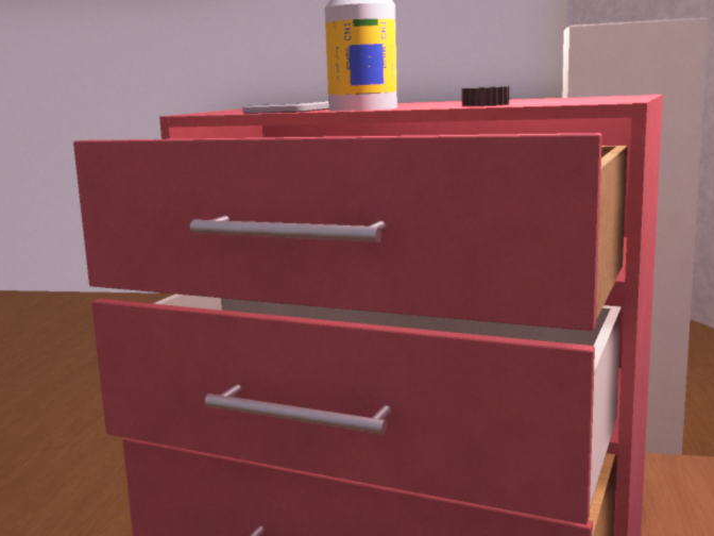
Operator: What depth does the camera see the phone at column 287, row 106 at?
(A) 788mm (B) 365mm (C) 1703mm
Robot: A
Operator: At what distance from the camera does the gear at column 486, row 96 appear?
(A) 725mm (B) 1410mm
Robot: A
Operator: Which one is more in the foreground, the spot at column 352, row 403 or the spot at column 103, row 525?
(A) the spot at column 103, row 525 (B) the spot at column 352, row 403
Robot: B
Operator: distance camera the spot at column 270, row 418
(A) 343mm (B) 681mm
Robot: B
